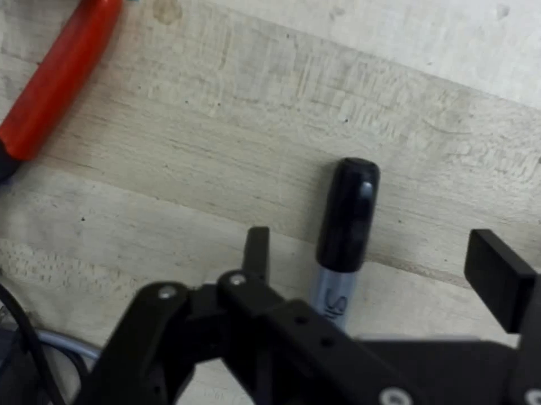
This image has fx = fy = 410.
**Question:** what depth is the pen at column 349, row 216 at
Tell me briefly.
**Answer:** About 182 mm.

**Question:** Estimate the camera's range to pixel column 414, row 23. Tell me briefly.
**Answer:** I'd estimate 170 mm.

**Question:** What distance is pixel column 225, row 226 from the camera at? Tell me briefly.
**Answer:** The camera is 207 mm from pixel column 225, row 226.

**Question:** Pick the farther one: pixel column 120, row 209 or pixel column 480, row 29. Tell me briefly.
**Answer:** Pixel column 120, row 209 is the farther one.

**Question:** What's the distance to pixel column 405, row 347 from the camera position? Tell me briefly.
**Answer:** Somewhere near 92 mm.

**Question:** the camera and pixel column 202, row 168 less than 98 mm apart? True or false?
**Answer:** False

